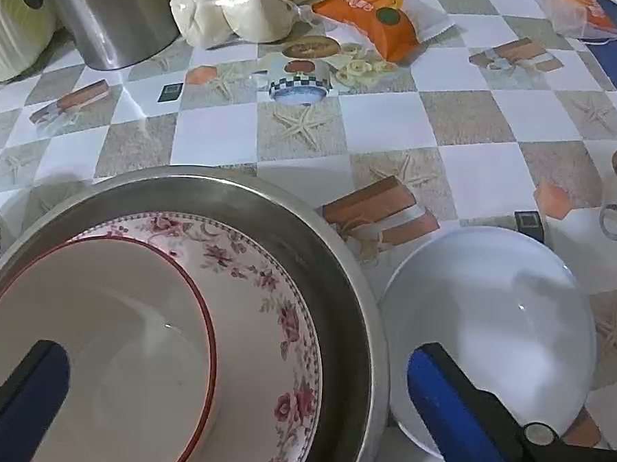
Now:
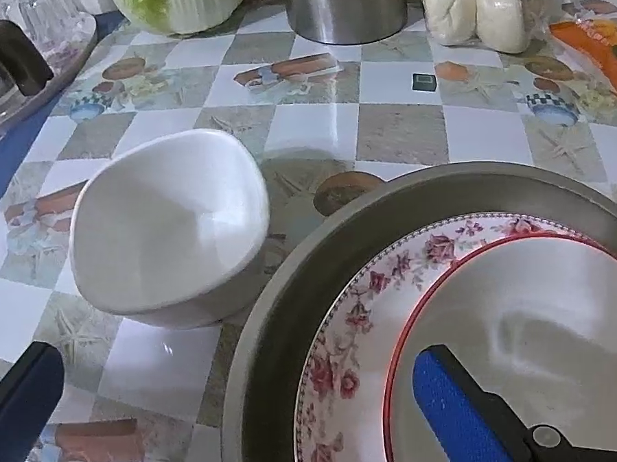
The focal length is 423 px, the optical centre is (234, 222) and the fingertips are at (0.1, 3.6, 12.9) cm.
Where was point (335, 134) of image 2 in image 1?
[86, 156]
